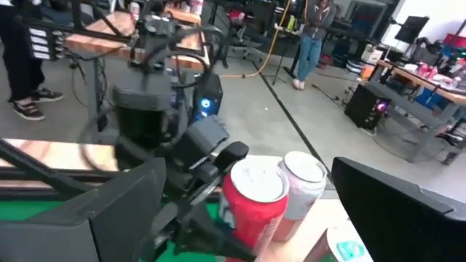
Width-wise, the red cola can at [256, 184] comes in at 6.0cm.
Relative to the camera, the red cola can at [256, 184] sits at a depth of 21.8cm.
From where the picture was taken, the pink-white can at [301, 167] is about 29.4cm away.
